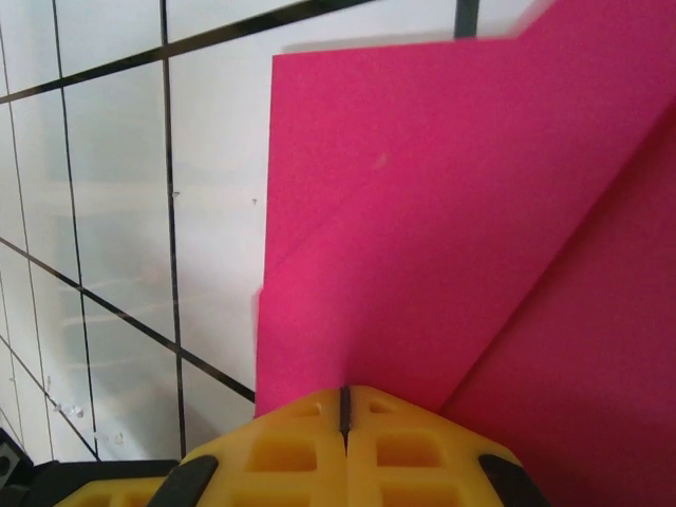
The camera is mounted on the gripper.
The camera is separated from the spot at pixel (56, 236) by 22.9 centimetres.
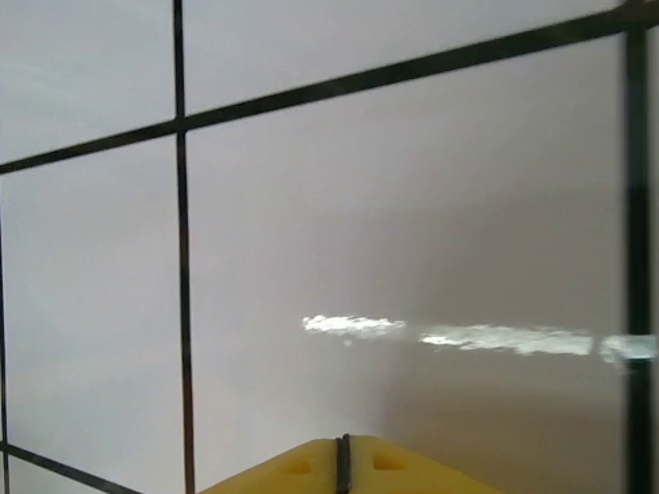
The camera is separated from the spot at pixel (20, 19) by 18.0 centimetres.
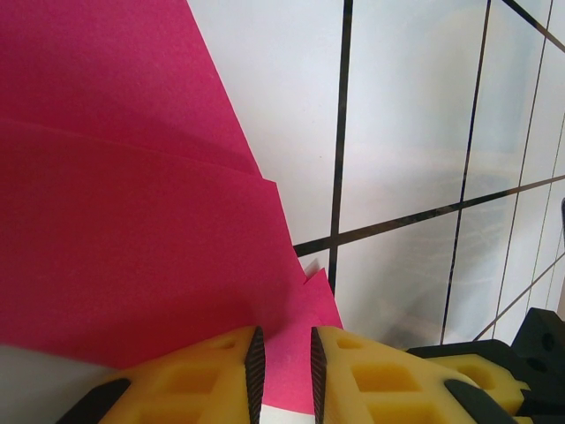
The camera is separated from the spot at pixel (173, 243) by 7.1 centimetres.
